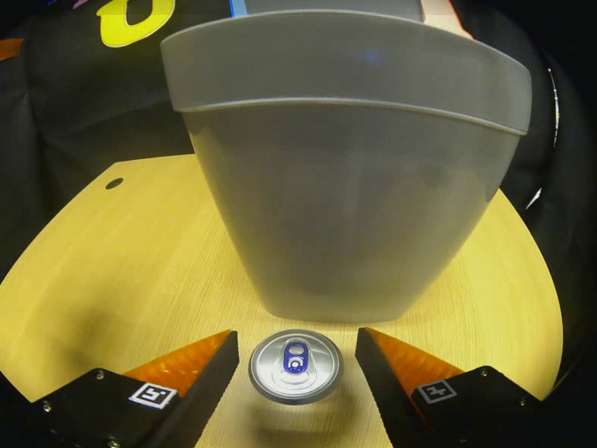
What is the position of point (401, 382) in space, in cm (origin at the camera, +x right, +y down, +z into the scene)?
(4.5, 7.7, 7.6)

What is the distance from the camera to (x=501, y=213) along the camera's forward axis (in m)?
0.365

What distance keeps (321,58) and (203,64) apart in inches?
1.71

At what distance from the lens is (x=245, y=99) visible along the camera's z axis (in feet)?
0.257

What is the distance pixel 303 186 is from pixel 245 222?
4.5cm

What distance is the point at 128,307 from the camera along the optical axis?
0.236 meters

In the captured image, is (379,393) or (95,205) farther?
(95,205)

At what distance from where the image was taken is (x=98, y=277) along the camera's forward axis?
26.7cm

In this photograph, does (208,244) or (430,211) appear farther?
(208,244)

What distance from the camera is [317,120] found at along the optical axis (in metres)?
0.083

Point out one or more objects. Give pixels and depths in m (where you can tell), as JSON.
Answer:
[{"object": "upright pop can", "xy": [295, 366]}, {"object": "bin", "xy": [348, 205], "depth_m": 0.114}]

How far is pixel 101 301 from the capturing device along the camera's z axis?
23.7cm

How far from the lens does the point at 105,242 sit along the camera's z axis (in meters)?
0.325

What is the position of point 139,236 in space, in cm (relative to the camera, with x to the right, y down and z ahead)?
(-26.1, 2.0, 33.6)

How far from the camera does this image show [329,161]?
0.097 m

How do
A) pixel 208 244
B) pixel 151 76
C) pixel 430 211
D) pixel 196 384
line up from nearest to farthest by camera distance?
pixel 196 384, pixel 430 211, pixel 208 244, pixel 151 76

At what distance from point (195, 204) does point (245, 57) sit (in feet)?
1.203

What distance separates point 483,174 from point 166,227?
0.400 metres
